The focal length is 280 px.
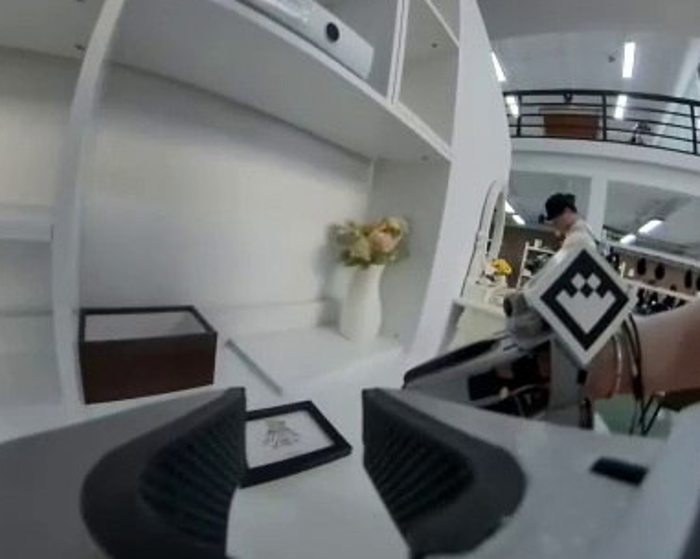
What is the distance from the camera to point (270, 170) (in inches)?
21.40

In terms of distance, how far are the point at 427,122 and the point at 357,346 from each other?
0.601m

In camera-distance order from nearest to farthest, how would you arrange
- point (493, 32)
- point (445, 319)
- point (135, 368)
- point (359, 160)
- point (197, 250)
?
point (135, 368) → point (197, 250) → point (359, 160) → point (445, 319) → point (493, 32)

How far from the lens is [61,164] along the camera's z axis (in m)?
0.135

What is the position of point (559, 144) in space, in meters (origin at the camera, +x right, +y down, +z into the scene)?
(2.937, -1.762, 3.147)

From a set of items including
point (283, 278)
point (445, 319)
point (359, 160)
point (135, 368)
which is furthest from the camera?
point (445, 319)

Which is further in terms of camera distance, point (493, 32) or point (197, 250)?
point (493, 32)

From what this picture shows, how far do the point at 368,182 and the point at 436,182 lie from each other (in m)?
0.212

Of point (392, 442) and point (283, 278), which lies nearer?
point (392, 442)

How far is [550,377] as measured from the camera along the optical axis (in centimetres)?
18.5

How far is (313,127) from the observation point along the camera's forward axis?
55.7 cm

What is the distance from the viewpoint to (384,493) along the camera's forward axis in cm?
9.0

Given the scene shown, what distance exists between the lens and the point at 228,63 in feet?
0.981

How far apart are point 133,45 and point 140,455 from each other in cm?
46.3

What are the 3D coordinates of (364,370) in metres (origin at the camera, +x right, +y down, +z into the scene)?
(0.034, 0.196, 0.591)

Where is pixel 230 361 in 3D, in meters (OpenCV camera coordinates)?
(-0.227, 0.162, 0.497)

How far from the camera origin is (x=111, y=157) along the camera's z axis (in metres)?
0.313

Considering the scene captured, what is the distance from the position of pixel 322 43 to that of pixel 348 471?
544 millimetres

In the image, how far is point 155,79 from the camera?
0.320 m

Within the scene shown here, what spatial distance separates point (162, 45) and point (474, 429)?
47.3 cm

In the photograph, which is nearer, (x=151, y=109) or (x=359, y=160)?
(x=151, y=109)

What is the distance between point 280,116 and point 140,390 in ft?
1.841

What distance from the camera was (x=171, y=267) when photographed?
0.440 m
